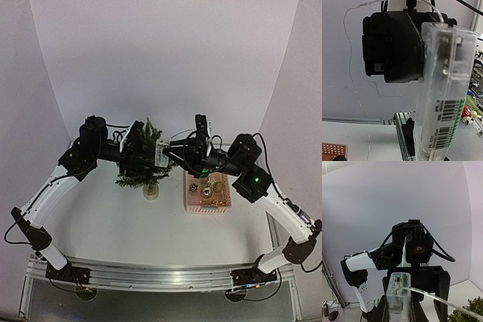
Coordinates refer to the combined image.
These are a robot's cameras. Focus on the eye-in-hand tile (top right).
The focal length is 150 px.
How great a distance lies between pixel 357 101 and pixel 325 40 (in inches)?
13.76

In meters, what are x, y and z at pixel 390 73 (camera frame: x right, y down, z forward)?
(-0.010, -0.006, 0.118)

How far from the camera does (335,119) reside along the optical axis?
75.3 centimetres

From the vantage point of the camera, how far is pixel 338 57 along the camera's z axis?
618mm

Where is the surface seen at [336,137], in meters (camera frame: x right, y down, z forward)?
(-0.314, 0.269, 0.633)

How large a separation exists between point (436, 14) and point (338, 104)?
2.383 feet

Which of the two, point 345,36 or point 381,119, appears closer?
point 345,36

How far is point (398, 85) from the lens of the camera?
76.7 cm

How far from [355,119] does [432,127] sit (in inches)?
31.67

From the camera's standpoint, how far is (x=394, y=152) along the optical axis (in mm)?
631

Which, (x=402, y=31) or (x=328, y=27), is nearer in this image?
(x=402, y=31)

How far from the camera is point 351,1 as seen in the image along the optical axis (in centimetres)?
51.6

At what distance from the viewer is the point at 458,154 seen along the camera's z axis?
0.660m

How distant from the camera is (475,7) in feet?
2.042

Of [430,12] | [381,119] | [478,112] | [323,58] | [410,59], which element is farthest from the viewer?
[478,112]

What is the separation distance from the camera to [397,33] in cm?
9.6

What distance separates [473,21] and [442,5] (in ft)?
0.613

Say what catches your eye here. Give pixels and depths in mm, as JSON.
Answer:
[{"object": "barcoded box", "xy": [442, 98], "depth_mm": 59}]
